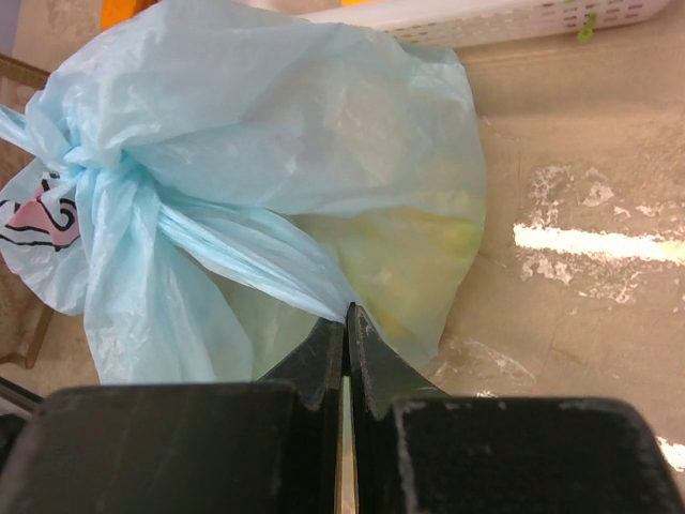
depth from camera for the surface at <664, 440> 0.232 meters or so.
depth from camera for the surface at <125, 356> 0.152 meters or so.
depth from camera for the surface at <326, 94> 0.174 meters or so.
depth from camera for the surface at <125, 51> 0.135 meters or so.
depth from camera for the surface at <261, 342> 0.174 meters or so.
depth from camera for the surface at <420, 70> 0.216 meters or so.
